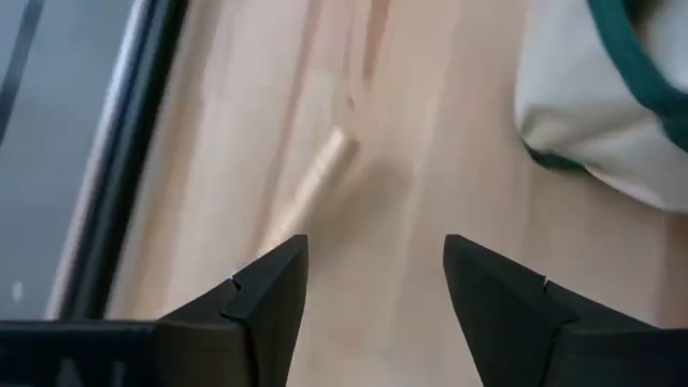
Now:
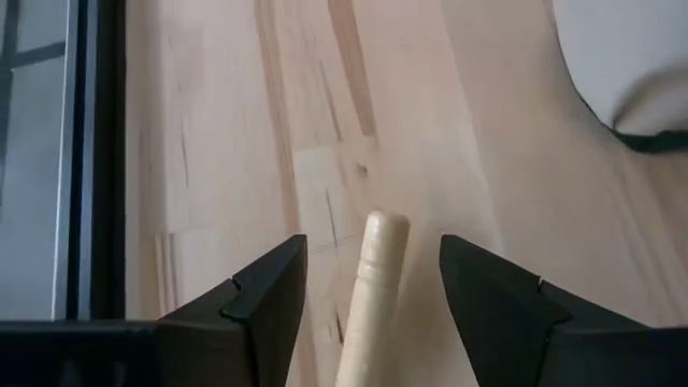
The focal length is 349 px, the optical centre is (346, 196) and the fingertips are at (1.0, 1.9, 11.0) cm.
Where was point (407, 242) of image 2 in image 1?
[353, 158]
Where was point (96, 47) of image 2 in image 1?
out of view
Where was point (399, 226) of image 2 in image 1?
[352, 146]
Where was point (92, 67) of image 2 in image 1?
out of view
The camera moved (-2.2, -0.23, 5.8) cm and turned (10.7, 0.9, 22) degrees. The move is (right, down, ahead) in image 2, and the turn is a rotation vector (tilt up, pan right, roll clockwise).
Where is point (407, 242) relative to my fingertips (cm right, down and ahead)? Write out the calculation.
In image 1: (353, 158)
Lens distortion: small
Without the rotation = (353, 158) rotated by (-10.7, -0.9, -22) degrees = (345, 223)
Disparity in x = 345 - 407 = -62 px
Pixels from centre = 345 - 346 = -1 px
Depth = (focal length · move right - pixels from centre · move ahead) / disparity = (349 · (-2.2) - (-1) · 5.8) / (-62) = (-767.8 - (-5.8)) / (-62) = -762 / (-62) = 12.3 cm
Right of the camera = (x - centre x) · depth / focal length = (407 - 346) · 12.3 / 349 = 2.1 cm
Down from the camera = (y - centre y) · depth / focal length = (242 - 196) · 12.3 / 349 = 1.6 cm
Offset = (right, down, depth) - fingertips = (2.1, 1.6, 12.3) - (1.0, 1.9, 11.0) = (1.1, -0.3, 1.3) cm
Is that point where the fingertips would close? maybe
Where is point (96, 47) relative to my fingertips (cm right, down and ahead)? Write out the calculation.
In image 1: out of view, so can't triangulate
Depth by eye ≈ 19.0 cm
Right of the camera ≈ -13.8 cm
Down from the camera ≈ -8.2 cm
Offset = (right, down, depth) - fingertips = (-13.8, -8.2, 19.0) - (1.0, 1.9, 11.0) = (-14.8, -10.1, 8.0) cm
Is that point where the fingertips would close? no
